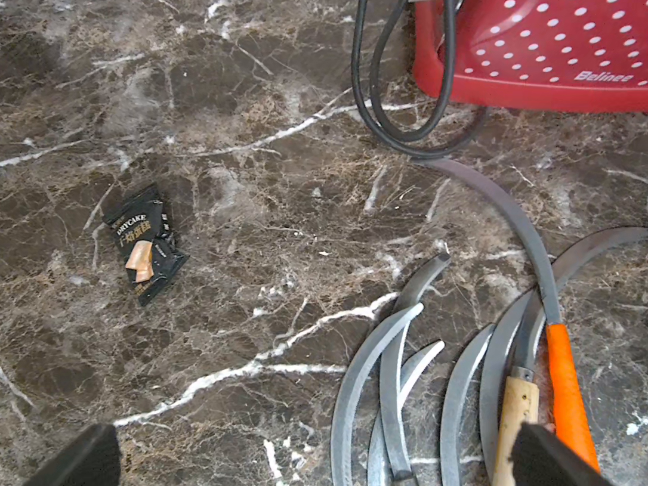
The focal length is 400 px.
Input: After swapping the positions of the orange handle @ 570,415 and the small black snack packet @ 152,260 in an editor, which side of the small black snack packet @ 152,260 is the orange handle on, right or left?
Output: Left.
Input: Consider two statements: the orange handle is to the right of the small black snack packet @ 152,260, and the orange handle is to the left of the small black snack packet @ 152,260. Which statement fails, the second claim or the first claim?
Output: The second claim.
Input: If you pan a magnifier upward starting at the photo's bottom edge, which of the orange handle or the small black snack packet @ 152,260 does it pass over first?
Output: The orange handle.
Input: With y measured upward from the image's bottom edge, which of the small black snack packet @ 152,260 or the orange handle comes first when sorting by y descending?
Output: The small black snack packet.
